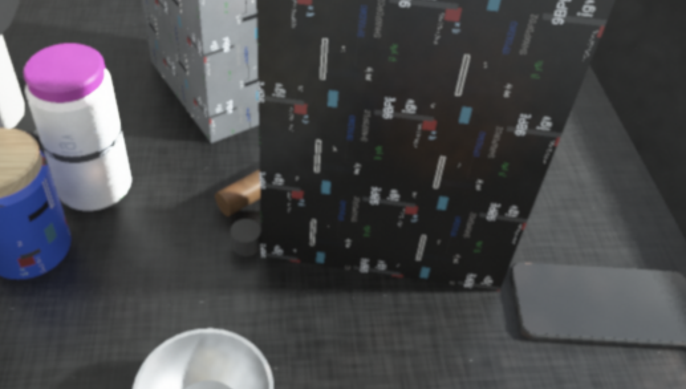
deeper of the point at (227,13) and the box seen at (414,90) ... The point at (227,13).
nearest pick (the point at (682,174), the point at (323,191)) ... The point at (323,191).
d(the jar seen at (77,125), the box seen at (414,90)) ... 0.283 m.
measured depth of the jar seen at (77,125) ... 0.576 m.
